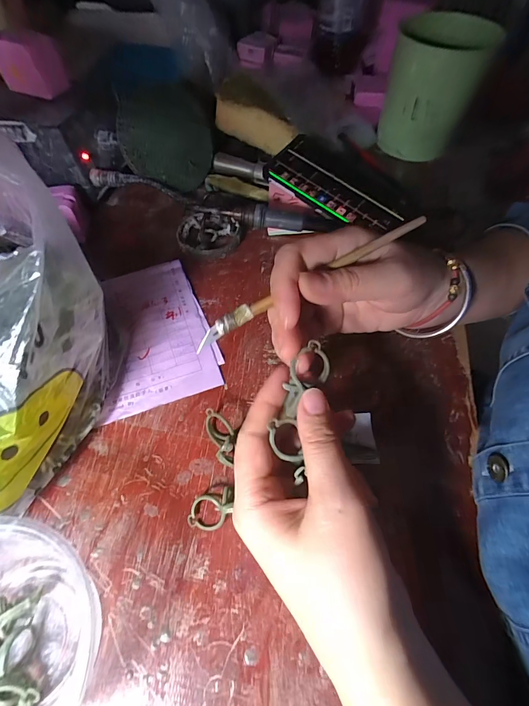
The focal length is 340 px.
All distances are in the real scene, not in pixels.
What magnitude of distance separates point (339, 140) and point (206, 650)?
20.24 inches

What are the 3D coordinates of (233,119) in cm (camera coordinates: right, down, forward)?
(-3.9, -29.6, 42.6)

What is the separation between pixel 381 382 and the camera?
0.285 metres

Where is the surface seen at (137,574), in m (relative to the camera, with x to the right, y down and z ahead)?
(-0.080, 0.140, 0.213)

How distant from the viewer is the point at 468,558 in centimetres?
22.3

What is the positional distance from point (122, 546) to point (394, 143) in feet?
1.797

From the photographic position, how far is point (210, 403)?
0.894 feet

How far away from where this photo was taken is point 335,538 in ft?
0.465

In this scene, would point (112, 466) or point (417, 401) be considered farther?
point (417, 401)

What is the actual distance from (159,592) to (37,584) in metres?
0.073

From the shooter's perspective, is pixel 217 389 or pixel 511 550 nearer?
pixel 511 550

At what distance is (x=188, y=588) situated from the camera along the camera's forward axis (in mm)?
209

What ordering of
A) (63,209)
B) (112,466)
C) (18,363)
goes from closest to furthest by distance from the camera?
(18,363), (112,466), (63,209)

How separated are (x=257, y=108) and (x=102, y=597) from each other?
504 millimetres

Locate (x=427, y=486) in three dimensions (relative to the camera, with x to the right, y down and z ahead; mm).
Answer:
(116, 94, 238)

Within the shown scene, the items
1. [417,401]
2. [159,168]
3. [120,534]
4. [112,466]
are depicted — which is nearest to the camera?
[120,534]

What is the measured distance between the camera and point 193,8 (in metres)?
0.396

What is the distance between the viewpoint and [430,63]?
377 mm

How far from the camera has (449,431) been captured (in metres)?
0.262

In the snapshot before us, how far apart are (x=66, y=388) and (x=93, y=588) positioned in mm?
125

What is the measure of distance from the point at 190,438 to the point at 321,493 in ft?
0.433

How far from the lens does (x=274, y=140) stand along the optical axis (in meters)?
0.432

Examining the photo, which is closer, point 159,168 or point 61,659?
point 61,659
